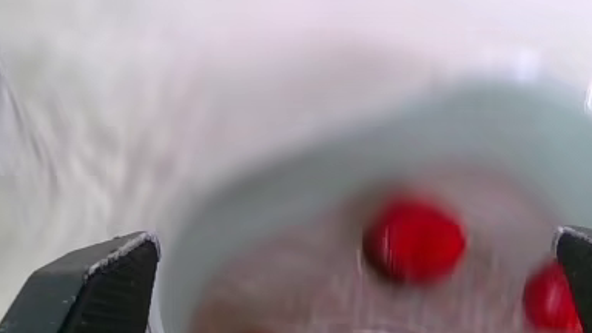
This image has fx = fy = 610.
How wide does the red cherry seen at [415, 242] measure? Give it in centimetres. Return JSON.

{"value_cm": 3}

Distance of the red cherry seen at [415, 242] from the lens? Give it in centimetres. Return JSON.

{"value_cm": 20}

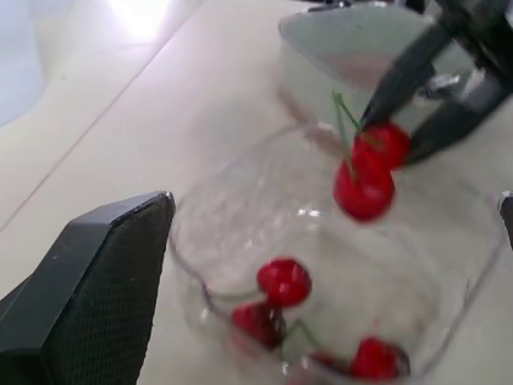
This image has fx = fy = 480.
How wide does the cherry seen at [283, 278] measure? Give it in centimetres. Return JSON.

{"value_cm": 3}

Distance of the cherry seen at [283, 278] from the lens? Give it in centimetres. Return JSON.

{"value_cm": 28}

